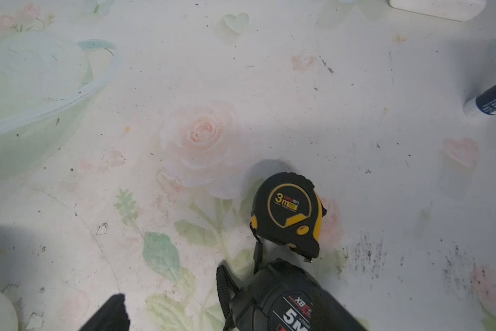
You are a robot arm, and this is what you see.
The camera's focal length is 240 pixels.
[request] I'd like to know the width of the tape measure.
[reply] That'd be about 0.061 meters.
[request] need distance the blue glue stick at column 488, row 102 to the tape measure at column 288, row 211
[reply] It comes to 0.251 meters.
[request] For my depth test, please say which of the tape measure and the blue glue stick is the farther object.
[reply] My answer is the blue glue stick.
